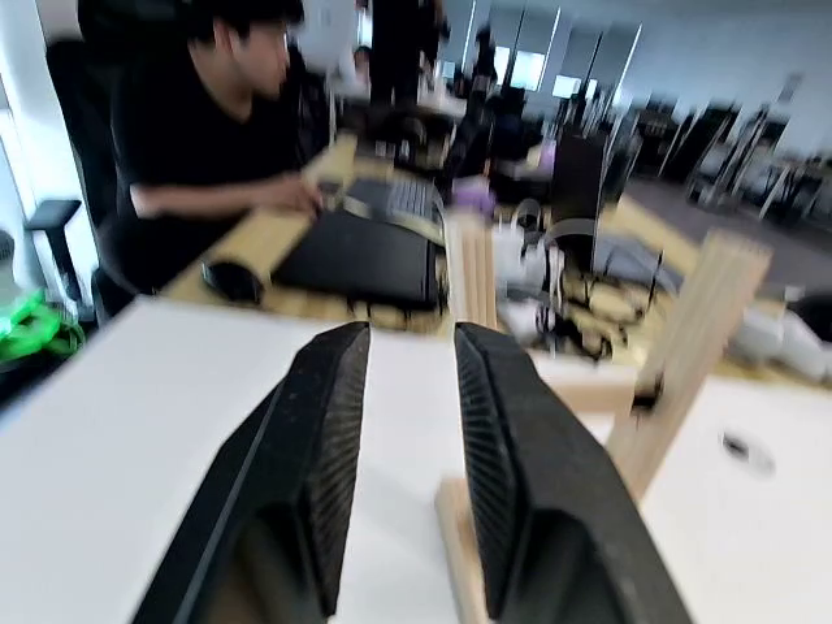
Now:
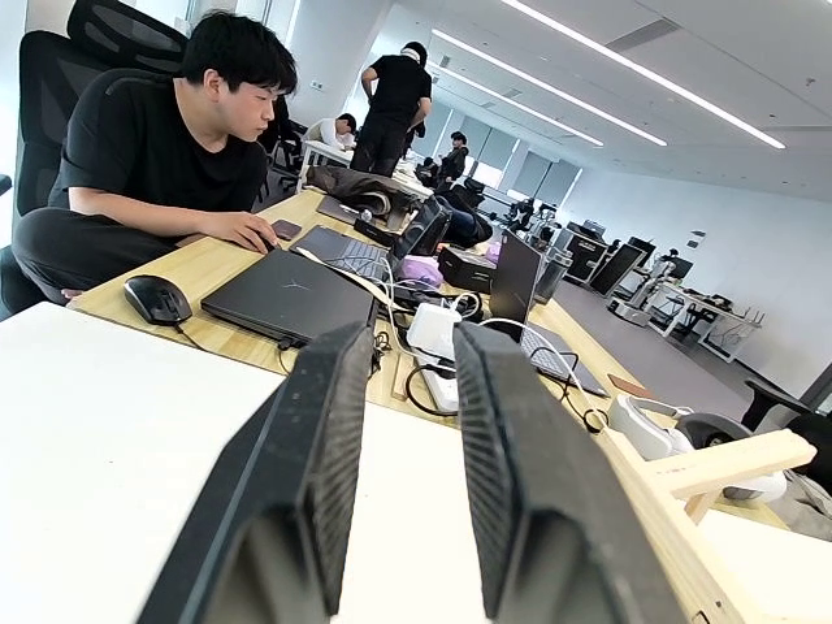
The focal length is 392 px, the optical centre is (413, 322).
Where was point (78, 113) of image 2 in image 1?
[115, 113]
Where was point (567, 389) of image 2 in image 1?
[654, 293]
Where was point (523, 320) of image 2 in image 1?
[592, 229]
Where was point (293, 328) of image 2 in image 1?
[356, 281]
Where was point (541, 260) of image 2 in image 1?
[603, 159]
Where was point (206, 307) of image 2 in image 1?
[275, 277]
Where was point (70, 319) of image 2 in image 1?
[164, 309]
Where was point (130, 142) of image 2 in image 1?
[168, 130]
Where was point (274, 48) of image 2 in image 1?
out of view
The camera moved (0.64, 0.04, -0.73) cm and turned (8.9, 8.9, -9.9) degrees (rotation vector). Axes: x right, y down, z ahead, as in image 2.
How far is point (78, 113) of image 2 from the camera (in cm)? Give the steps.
Match in image 1: (115, 113)
Lens distortion: small
With the camera's turn undone = (115, 113) rotated by (-8.9, -8.9, 9.9) degrees = (77, 110)
Shift in y = 110 − 113 = -3 px, too small to triangulate
Depth by eye ≈ 79.8 cm
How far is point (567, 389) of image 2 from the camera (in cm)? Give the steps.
Match in image 1: (654, 293)
Lens distortion: small
With the camera's turn undone = (654, 293) rotated by (-8.9, -8.9, 9.9) degrees = (575, 388)
Shift in x = 575 − 567 = 8 px, too small to triangulate
Depth by eye ≈ 86.3 cm
